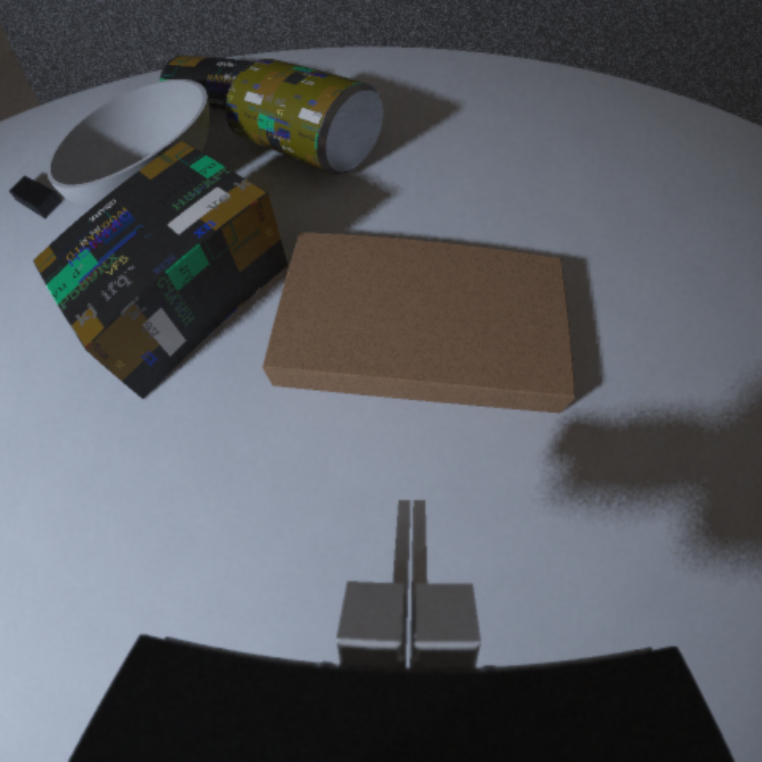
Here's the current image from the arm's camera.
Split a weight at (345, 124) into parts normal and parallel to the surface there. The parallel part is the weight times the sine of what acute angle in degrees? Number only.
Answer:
90
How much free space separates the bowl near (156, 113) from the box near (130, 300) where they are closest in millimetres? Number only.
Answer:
8
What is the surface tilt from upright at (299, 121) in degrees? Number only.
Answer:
31
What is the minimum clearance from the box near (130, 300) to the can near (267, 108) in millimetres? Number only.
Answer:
58
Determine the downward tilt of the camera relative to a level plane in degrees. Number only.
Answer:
66
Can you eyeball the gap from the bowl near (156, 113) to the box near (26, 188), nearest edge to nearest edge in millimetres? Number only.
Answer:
44
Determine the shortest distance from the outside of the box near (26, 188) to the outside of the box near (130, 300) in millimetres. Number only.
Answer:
152
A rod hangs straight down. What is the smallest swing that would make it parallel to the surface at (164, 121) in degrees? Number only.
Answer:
30
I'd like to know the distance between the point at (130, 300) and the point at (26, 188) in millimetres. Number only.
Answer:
311
